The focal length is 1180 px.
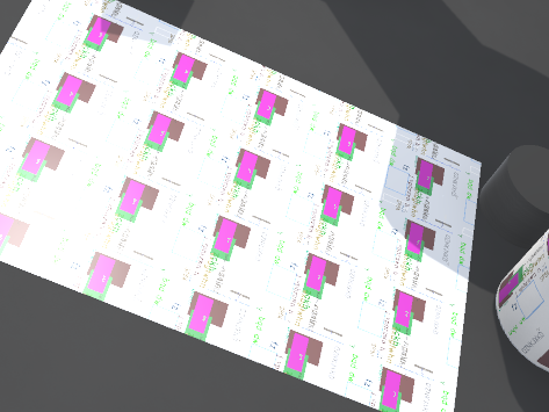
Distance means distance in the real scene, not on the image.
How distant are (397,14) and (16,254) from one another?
353mm

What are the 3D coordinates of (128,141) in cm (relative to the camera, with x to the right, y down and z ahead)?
(-8.1, -3.6, 66.3)

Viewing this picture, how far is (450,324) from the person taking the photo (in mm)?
670

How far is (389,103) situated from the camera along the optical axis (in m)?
0.765

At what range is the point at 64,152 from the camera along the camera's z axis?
0.642 m

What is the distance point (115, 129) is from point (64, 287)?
0.365 ft

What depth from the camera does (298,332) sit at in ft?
2.059

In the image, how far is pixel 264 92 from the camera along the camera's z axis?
0.727m

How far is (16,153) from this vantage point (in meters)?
0.630

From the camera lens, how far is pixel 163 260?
24.53 inches

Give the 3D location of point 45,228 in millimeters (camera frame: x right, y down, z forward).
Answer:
(-116, 11, 608)

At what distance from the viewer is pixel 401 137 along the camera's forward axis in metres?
0.749

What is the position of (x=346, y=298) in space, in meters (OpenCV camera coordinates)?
(0.040, 0.051, 0.653)

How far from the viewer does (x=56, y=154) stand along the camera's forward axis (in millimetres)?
639
